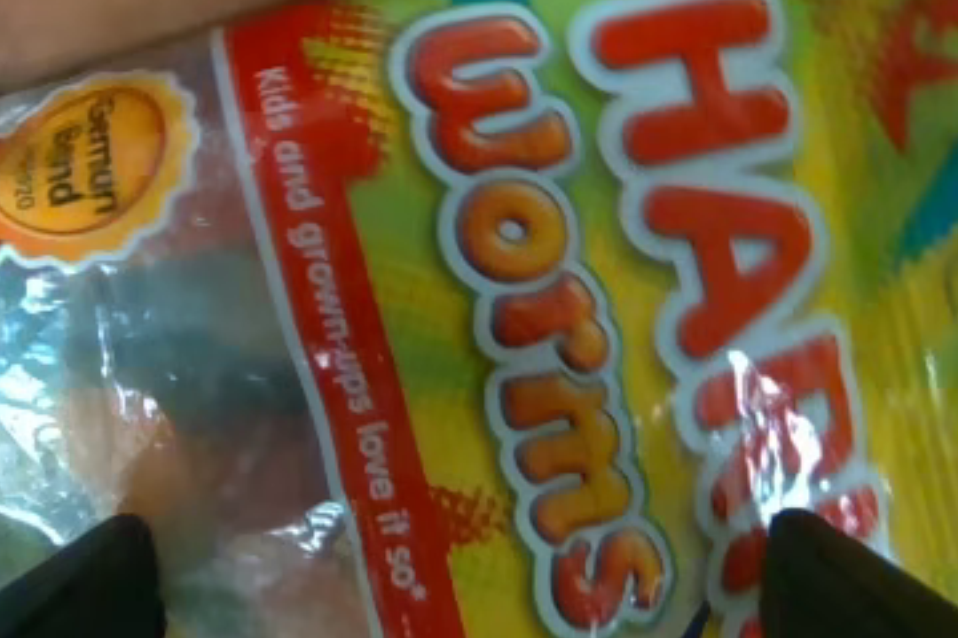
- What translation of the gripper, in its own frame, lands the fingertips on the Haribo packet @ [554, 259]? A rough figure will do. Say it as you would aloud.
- right by one centimetre, up by three centimetres, forward by one centimetre
